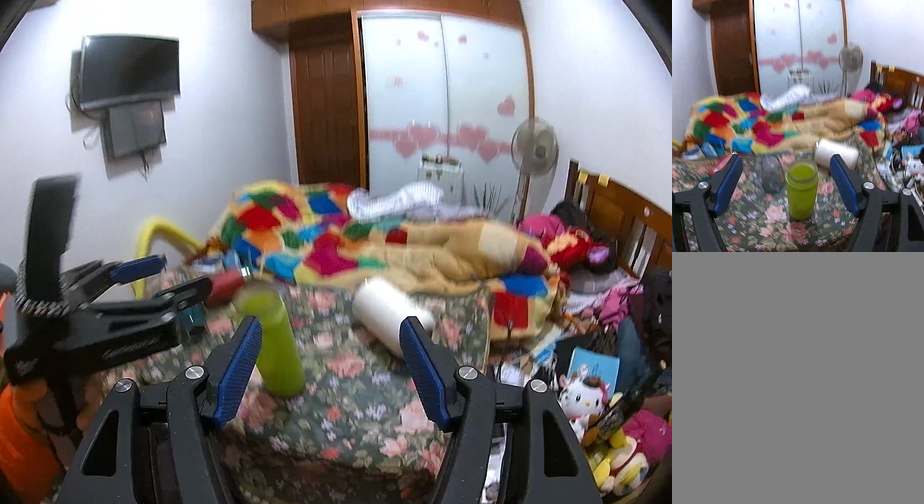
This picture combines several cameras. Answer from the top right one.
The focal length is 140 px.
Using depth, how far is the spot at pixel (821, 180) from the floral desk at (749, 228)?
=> Roughly 10.1 in
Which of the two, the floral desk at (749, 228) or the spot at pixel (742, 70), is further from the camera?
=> The spot at pixel (742, 70)
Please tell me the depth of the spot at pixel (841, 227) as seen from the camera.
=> Roughly 11.1 in
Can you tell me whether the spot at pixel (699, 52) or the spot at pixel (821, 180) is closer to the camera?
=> The spot at pixel (821, 180)
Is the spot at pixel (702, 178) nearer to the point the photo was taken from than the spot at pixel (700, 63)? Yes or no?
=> Yes
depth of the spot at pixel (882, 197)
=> Roughly 2.8 in
